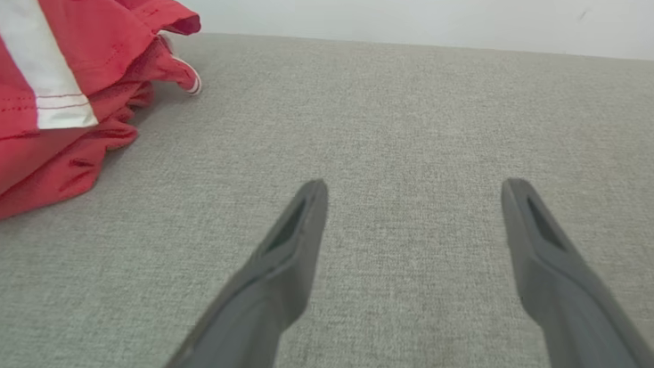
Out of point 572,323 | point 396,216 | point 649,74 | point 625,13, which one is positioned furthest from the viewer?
point 625,13

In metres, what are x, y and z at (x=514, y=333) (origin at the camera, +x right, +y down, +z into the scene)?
(0.081, 0.065, 0.177)

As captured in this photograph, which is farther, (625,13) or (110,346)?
(625,13)

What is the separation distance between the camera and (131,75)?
0.305 meters

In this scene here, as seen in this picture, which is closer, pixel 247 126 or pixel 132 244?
pixel 132 244

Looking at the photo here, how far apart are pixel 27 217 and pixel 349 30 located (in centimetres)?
48.8

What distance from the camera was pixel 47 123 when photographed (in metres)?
0.238

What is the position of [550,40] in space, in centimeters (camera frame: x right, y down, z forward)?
(32.4, -21.1, 58.6)

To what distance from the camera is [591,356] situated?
6.1 centimetres

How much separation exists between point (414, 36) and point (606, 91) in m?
0.343

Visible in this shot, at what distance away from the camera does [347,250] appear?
0.218 metres

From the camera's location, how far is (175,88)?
36.1 centimetres

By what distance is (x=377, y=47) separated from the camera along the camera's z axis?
42.4 cm

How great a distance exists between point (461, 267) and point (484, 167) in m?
0.078

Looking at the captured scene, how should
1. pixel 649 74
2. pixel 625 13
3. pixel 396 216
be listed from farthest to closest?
pixel 625 13
pixel 649 74
pixel 396 216

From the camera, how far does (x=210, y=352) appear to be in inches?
2.74

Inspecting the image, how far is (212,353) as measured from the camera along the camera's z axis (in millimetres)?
70

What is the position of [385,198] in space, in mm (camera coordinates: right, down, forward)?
(33, 8, 242)

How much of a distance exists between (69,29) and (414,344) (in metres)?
0.272

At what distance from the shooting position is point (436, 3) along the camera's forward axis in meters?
0.591

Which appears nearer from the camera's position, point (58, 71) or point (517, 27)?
point (58, 71)

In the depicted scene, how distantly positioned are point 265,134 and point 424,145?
105 mm

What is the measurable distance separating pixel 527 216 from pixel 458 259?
124 millimetres
